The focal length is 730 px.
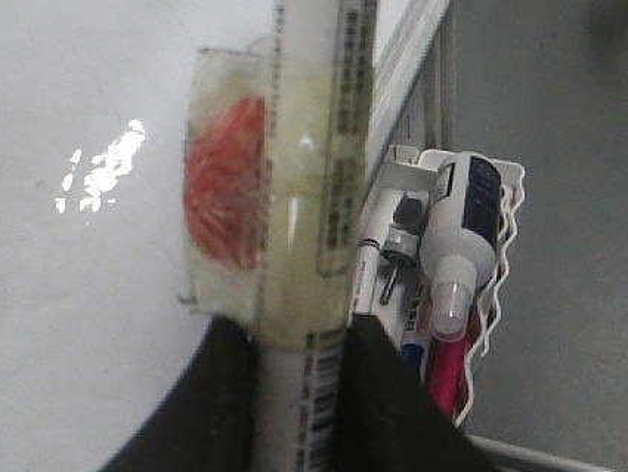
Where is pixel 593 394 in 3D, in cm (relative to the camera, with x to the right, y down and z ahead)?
(49.7, 27.8, 135.7)

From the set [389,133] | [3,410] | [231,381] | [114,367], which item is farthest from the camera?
[389,133]

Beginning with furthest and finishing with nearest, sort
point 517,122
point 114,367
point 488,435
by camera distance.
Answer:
1. point 517,122
2. point 488,435
3. point 114,367

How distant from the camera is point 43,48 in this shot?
207 millimetres

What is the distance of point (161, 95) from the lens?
0.230 meters

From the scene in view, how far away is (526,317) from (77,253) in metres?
1.352

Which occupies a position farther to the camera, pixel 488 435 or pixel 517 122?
pixel 517 122

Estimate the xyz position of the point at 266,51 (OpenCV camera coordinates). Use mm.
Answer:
(-18, -70, 269)

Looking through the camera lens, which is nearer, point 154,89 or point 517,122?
point 154,89

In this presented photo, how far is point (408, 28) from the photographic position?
345 millimetres

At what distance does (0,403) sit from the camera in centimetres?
16.8

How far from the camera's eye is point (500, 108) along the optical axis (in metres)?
1.792

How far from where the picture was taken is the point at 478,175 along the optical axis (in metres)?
0.453

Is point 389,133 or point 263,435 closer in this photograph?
point 263,435

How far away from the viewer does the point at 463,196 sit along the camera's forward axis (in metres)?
0.433

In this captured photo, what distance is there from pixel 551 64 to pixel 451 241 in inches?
67.47

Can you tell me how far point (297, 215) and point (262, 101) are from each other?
0.069ft

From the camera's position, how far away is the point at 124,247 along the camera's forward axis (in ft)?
0.664

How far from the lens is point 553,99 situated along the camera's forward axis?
1.856 m

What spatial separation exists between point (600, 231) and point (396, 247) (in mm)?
1287

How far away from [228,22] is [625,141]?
1740 millimetres

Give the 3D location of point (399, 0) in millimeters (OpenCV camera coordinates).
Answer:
(43, -116, 353)

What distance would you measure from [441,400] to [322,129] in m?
0.313
